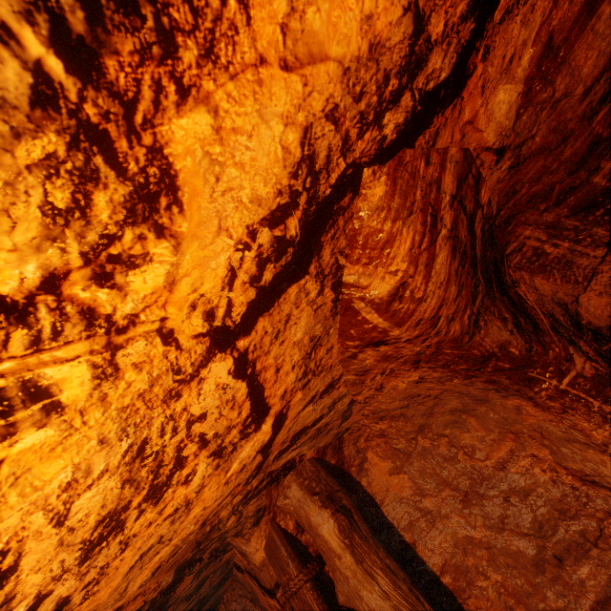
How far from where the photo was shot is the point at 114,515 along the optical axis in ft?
3.19

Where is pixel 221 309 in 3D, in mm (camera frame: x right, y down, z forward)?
(-268, 14, 979)

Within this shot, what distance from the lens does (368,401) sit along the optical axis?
80.6 inches

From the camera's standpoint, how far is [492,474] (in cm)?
201

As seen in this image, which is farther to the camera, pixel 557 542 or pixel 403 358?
pixel 557 542

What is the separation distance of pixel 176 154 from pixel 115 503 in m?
1.03

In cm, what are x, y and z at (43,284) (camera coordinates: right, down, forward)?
(-54, -4, 63)

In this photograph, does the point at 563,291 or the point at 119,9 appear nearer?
the point at 119,9

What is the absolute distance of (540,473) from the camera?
6.09ft

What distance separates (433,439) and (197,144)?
7.59 ft

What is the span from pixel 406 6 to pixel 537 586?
9.27 ft

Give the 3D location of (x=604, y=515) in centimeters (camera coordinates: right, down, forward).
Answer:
(166, 116, 169)

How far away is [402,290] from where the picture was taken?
4.14 ft

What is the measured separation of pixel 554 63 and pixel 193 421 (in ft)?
6.02

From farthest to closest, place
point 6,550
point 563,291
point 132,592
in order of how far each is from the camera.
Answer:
point 563,291 > point 132,592 > point 6,550

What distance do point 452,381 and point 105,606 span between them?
1.96 metres

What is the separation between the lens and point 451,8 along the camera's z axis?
773mm

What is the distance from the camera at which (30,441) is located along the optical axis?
71 centimetres

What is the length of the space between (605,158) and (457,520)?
7.44ft

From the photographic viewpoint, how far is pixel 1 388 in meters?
0.63

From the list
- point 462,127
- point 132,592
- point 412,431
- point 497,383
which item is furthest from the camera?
point 412,431

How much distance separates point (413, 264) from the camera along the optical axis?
1.21 meters
